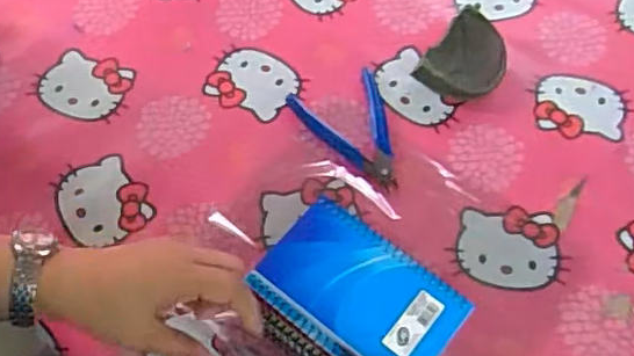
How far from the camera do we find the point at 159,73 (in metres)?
0.625

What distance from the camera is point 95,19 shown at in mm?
649

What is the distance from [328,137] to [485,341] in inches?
8.28

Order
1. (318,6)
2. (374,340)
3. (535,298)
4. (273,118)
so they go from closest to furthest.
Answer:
(374,340)
(535,298)
(273,118)
(318,6)

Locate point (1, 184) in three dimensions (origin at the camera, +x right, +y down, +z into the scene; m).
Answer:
(-0.265, 0.006, 0.551)

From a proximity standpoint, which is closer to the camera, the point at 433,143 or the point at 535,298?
the point at 535,298

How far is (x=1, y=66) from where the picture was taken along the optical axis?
0.610 metres

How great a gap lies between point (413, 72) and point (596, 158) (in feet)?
0.559

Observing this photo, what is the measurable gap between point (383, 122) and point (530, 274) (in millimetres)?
175

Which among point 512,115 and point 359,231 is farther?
point 512,115

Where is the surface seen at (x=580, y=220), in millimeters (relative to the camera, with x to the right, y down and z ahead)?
(212, 35, 599)

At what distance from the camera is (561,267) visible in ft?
1.883

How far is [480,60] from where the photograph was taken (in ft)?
2.086

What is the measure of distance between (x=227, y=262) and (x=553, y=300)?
0.269 m

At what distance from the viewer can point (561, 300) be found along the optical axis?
0.560 meters

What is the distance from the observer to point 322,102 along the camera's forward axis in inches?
24.79

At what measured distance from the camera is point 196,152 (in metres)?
0.588

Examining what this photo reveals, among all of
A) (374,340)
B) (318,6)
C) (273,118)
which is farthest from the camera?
(318,6)

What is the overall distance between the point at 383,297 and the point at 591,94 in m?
0.310

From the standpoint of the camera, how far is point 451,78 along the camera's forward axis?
0.637 m

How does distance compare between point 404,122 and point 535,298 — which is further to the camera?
point 404,122

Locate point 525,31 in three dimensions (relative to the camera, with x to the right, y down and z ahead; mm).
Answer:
(195, -139, 691)

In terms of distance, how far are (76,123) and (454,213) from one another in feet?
1.096
